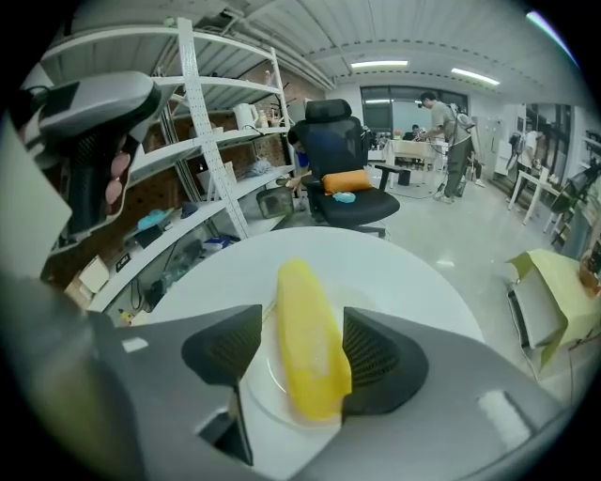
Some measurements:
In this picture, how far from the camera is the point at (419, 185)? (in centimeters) 195.3
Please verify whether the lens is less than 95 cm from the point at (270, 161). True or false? False.
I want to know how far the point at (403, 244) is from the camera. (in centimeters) 103.5
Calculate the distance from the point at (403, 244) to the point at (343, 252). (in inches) 44.0
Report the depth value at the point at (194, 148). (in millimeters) 644
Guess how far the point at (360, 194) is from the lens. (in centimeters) 89.0
